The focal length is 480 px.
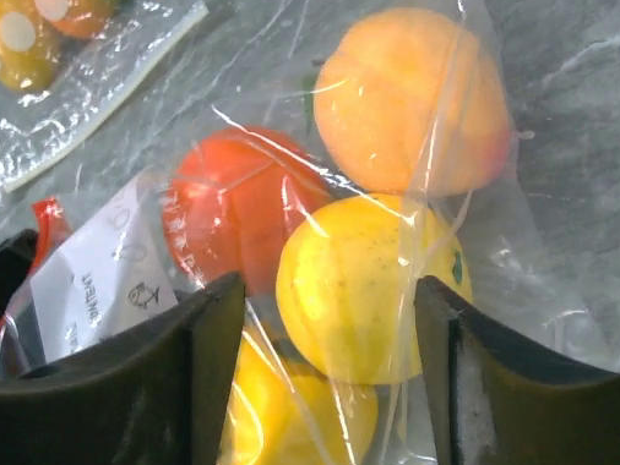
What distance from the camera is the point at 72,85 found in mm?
407

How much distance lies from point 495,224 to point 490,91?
0.066 meters

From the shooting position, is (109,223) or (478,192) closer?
(109,223)

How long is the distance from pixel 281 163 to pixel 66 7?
0.962 feet

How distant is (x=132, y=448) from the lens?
0.074 m

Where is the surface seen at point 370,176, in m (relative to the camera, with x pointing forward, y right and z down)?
(0.186, 0.024, -0.022)

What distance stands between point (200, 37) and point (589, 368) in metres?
0.355

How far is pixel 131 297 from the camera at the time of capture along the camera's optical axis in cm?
18.3

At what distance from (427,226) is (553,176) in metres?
0.081

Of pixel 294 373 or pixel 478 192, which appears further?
pixel 478 192

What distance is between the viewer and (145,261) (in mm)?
189

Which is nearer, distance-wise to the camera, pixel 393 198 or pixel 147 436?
pixel 147 436

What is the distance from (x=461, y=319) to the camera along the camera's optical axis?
0.321 ft

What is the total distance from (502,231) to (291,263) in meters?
0.106

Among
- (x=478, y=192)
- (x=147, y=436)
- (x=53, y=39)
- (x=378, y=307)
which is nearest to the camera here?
(x=147, y=436)

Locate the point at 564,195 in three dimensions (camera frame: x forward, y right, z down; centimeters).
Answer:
(21.0, 11.6, -1.7)

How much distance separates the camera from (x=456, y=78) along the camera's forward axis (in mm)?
180

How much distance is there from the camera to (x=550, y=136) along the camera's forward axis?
217 mm

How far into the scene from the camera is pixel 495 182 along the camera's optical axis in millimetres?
227

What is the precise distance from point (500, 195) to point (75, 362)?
0.197 metres

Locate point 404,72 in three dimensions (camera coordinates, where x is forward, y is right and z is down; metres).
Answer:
(0.183, 0.037, -0.062)

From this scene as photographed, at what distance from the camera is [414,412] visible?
22.6 cm

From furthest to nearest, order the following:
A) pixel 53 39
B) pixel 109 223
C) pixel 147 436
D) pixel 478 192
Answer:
pixel 53 39, pixel 478 192, pixel 109 223, pixel 147 436
